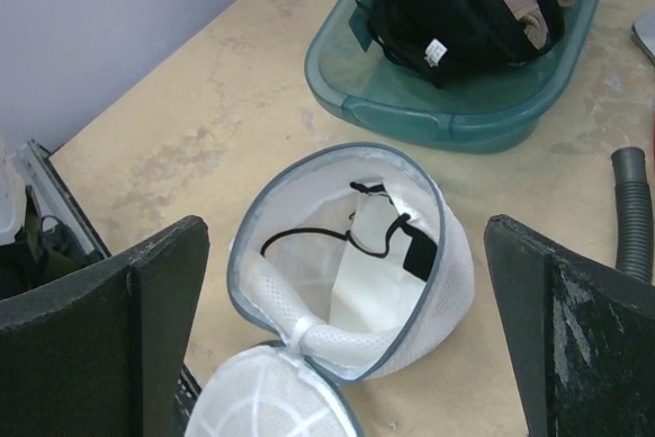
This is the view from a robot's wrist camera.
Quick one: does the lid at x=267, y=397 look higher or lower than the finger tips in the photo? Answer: Lower.
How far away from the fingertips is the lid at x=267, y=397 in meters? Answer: 0.260 m.
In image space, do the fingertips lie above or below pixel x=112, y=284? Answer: Above.
